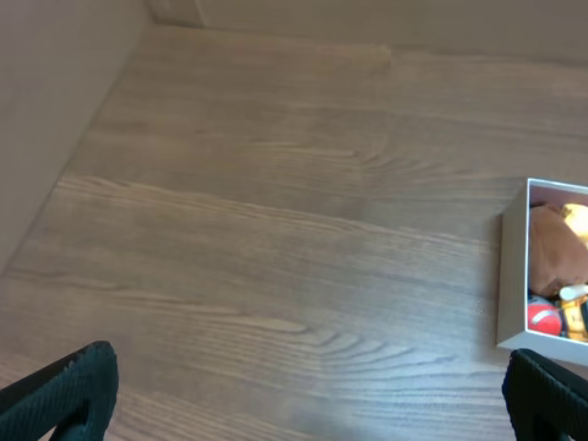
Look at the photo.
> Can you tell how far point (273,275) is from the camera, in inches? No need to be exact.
22in
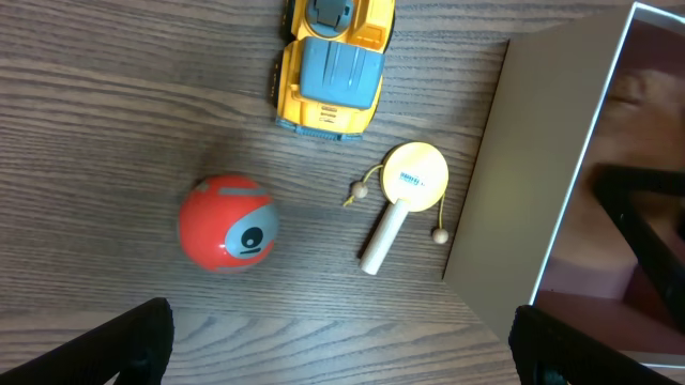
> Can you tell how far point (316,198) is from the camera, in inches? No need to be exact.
10in
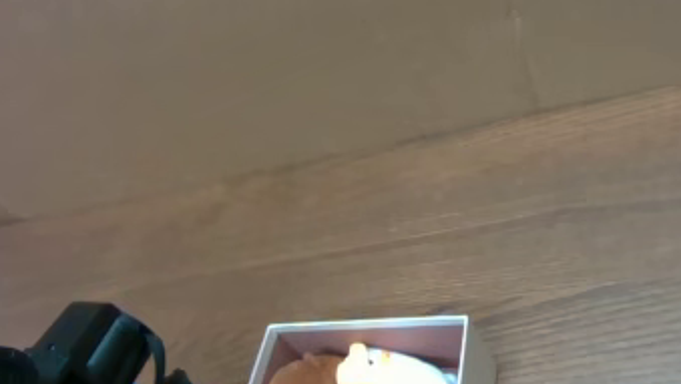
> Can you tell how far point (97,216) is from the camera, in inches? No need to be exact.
40in
